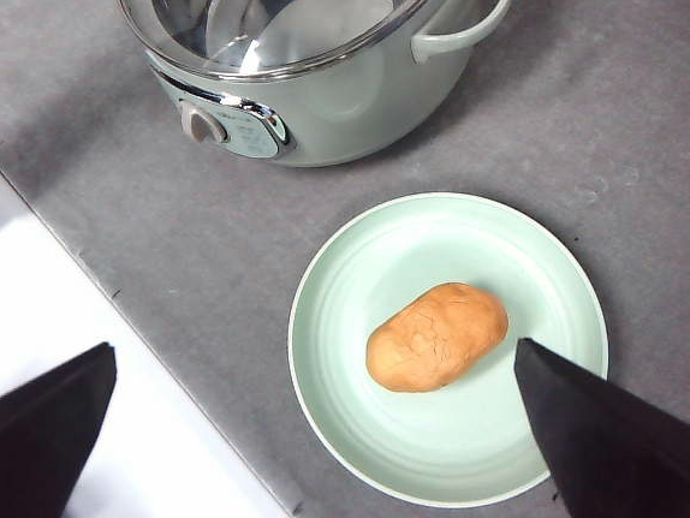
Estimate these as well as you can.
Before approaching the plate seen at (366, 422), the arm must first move 3 centimetres to the right and 18 centimetres down.
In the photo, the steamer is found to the right of the gripper.
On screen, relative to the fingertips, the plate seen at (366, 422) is lower.
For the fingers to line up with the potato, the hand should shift 7 centimetres to the right.
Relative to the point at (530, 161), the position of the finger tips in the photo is lower.
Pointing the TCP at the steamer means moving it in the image up.
